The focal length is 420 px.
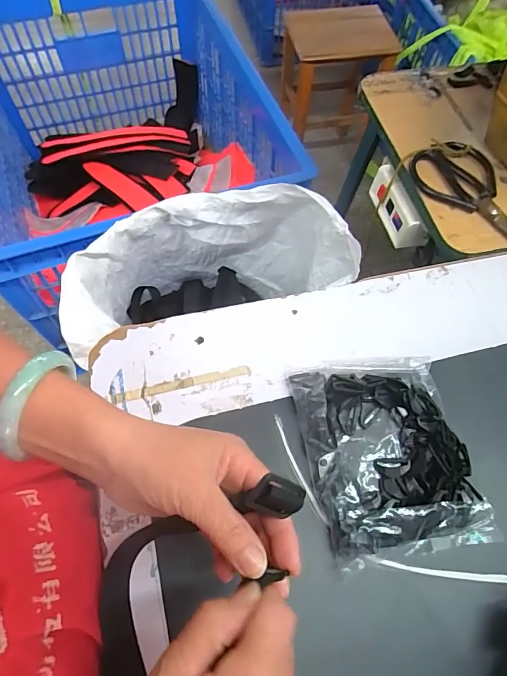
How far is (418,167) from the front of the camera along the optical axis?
1.786 feet

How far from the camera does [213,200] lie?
587 mm

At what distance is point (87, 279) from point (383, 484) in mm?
442

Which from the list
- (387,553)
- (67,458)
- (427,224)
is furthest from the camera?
(427,224)

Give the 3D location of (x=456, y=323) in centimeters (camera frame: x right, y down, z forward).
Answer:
(21.5, -1.5, 44.9)

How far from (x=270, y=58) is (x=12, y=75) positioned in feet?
3.656

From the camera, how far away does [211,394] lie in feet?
1.333

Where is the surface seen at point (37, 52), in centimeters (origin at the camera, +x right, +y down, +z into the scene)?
(-55.1, -72.8, 107.7)

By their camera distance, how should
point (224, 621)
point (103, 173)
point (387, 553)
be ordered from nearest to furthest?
point (224, 621)
point (387, 553)
point (103, 173)

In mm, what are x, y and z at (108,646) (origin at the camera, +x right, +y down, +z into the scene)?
(-102, 218, 299)

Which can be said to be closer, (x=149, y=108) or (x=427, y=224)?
(x=427, y=224)

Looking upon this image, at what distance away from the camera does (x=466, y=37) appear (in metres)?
1.121

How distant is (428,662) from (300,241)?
51.4 centimetres

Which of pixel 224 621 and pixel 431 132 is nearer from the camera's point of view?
pixel 224 621

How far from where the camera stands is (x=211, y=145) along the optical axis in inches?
52.17

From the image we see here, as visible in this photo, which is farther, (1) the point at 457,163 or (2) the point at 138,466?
(1) the point at 457,163

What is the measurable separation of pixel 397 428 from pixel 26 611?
31.8 centimetres

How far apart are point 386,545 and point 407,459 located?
2.96 inches

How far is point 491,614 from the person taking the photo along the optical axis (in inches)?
13.17

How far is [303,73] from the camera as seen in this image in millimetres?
1216

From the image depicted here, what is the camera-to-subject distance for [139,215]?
1.982 ft

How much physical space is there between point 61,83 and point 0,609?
1.317 m

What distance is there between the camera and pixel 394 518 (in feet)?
1.126
